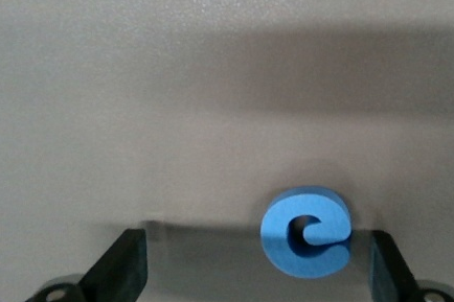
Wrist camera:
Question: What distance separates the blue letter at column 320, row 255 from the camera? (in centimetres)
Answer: 14.0 cm.

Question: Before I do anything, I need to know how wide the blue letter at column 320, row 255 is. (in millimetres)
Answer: 31 mm.

